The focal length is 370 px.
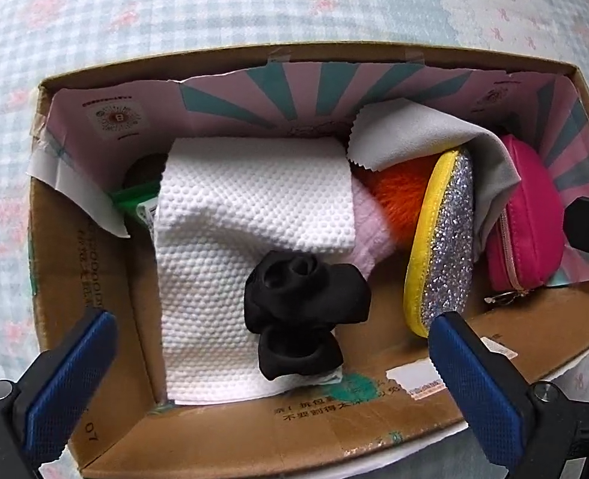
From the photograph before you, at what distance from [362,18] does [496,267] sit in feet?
0.711

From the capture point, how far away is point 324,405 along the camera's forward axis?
164mm

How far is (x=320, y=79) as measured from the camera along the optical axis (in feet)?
0.547

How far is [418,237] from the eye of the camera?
0.527 feet

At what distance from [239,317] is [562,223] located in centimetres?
21.9

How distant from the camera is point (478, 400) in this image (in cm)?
8.5

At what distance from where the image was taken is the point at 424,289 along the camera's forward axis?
0.164 m

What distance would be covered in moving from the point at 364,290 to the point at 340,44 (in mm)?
109

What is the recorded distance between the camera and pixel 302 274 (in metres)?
0.157

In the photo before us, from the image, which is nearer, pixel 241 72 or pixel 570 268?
pixel 241 72

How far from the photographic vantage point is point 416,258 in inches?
6.34

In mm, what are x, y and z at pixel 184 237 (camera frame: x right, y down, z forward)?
(-49, 0, 161)

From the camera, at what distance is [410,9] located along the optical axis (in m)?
0.269

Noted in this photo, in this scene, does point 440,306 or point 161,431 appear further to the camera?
point 440,306

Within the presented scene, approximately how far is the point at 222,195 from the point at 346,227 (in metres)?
0.061

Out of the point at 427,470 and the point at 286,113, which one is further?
the point at 427,470

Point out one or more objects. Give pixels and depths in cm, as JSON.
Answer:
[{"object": "pink zip pouch", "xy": [526, 217], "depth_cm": 19.4}, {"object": "grey cloth", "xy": [413, 134], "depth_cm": 17.5}, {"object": "white textured towel", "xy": [238, 213], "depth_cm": 16.4}, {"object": "cardboard wall", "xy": [119, 446], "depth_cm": 13.4}, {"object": "black scrunchie", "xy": [299, 314], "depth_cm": 14.8}, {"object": "open cardboard box", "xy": [214, 447], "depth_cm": 13.8}]

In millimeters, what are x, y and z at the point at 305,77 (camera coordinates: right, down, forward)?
(6, -77, 165)
